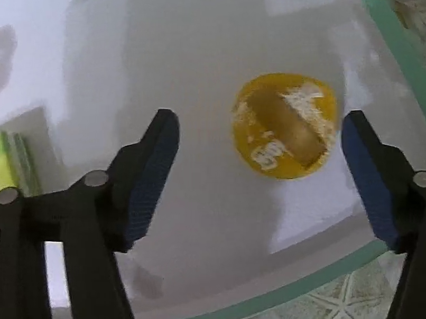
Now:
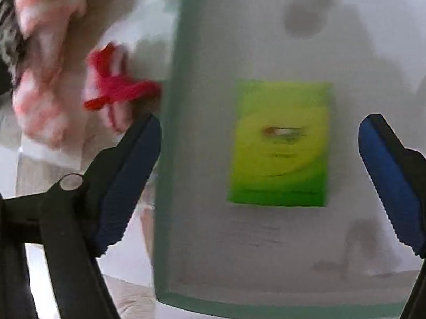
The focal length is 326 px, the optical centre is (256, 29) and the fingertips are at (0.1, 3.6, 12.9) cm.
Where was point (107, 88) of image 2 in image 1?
out of view
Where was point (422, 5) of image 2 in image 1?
[95, 5]
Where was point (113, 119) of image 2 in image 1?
out of view
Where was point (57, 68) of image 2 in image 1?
out of view
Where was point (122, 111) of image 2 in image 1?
out of view
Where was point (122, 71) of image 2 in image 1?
out of view
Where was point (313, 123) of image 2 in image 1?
[1, 171]
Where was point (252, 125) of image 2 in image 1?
out of view
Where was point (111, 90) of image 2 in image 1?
out of view
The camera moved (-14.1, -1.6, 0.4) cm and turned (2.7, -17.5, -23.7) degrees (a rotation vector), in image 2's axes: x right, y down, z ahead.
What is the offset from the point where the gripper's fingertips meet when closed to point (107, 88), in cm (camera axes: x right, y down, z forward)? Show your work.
In image 1: out of view, so can't triangulate
Estimated depth ≈ 17.4 cm
Right of the camera ≈ -8.7 cm
Down from the camera ≈ 3.5 cm
Offset = (right, down, depth) − fingertips = (-8.7, 3.5, 17.4) − (0.1, 3.6, 12.9) = (-8.8, -0.1, 4.5) cm
Would the fingertips close on that exact spot? no
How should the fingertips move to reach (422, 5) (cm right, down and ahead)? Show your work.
In image 1: (95, 5)
Lens distortion: too large to triangulate
Estimated depth ≈ 19.6 cm
Right of the camera ≈ 11.0 cm
Down from the camera ≈ -1.6 cm
Offset = (right, down, depth) − fingertips = (11.0, -1.6, 19.6) − (0.1, 3.6, 12.9) = (10.9, -5.2, 6.7) cm
Would the fingertips close on that exact spot? no
